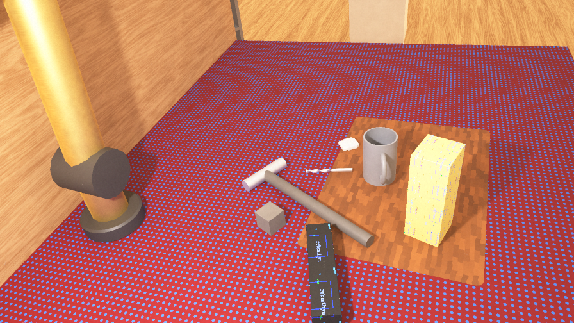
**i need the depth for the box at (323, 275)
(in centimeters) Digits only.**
71.3

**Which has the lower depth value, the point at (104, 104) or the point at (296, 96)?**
point at (104, 104)

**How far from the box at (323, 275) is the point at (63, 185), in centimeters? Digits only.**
51.7

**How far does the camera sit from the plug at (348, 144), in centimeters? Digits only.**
104.0

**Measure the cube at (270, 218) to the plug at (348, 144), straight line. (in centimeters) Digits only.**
31.4

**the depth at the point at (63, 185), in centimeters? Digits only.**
83.0

